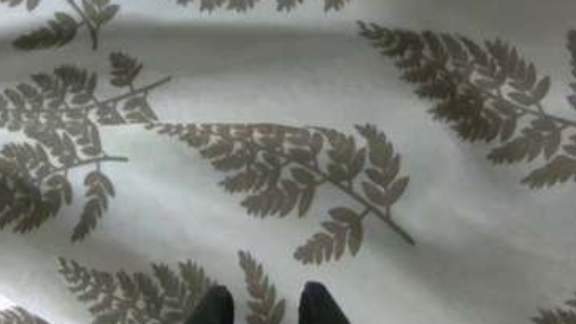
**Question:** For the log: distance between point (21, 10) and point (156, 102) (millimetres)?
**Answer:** Around 65 mm, point to point.

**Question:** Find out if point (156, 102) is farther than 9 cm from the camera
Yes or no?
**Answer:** Yes.

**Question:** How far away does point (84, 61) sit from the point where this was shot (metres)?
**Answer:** Approximately 0.172 m.

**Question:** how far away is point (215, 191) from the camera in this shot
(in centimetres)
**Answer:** Point (215, 191) sits about 17.1 cm away.

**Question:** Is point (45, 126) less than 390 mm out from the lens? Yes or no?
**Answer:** Yes.

